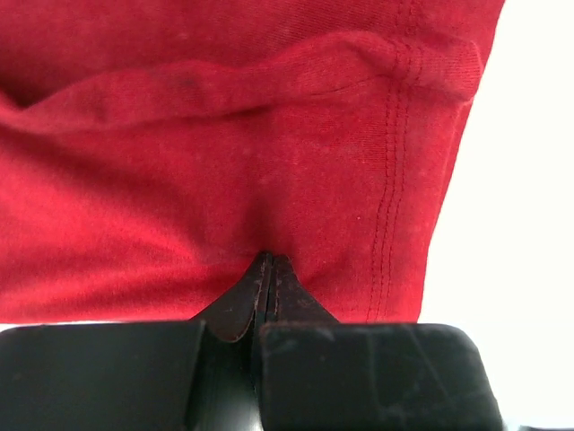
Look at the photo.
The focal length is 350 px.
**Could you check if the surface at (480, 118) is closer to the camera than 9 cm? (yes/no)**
No

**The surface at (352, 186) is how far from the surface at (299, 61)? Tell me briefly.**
The distance of the surface at (299, 61) from the surface at (352, 186) is about 47 mm.

